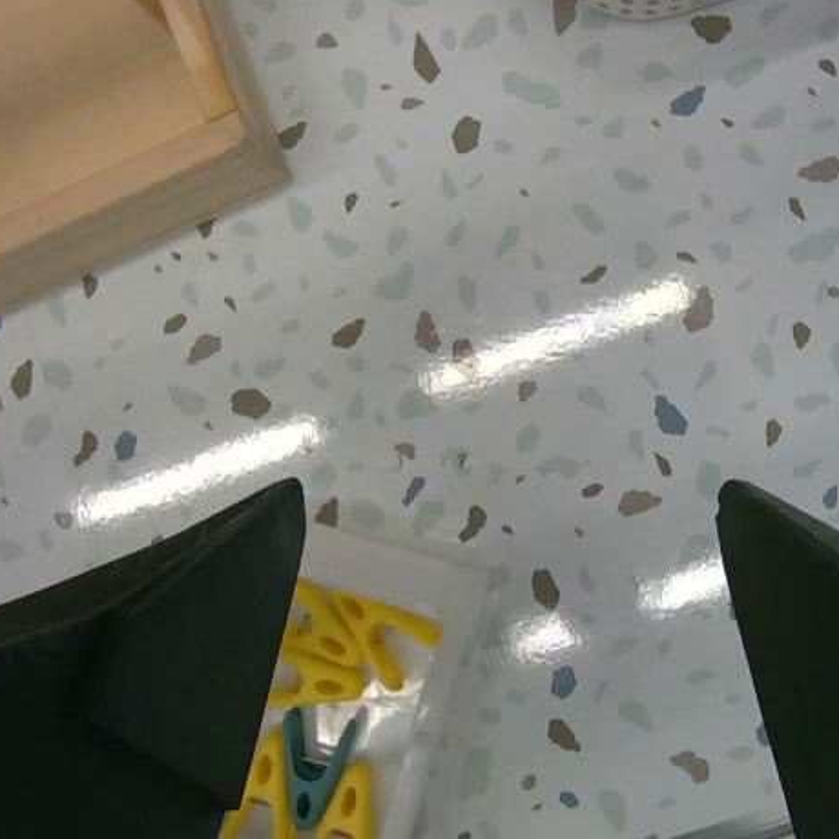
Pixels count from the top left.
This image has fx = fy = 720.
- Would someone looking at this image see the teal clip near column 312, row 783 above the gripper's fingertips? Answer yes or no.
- No.
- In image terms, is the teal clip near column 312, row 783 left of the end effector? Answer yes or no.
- Yes
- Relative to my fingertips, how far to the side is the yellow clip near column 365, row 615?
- Roughly 2.8in left.
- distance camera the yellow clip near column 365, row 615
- Close to 13.4in.
